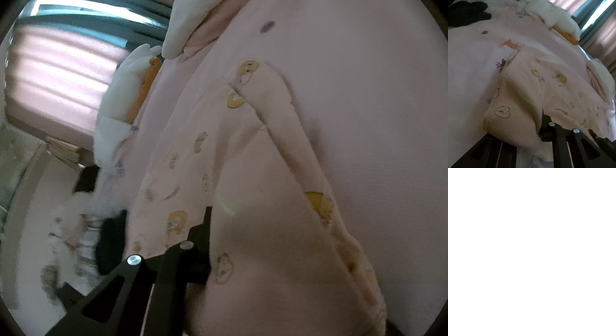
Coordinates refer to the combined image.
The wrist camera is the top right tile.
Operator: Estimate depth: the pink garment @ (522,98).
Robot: 8.6 cm
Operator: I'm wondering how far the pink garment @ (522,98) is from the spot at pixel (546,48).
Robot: 26.0 cm
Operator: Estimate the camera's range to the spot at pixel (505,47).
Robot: 19.1 cm
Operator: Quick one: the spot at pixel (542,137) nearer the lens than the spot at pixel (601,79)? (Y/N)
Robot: Y
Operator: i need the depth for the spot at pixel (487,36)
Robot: 19.0 cm
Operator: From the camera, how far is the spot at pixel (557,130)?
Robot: 6.6 cm
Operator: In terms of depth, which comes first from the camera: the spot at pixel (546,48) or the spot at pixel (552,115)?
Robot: The spot at pixel (552,115)
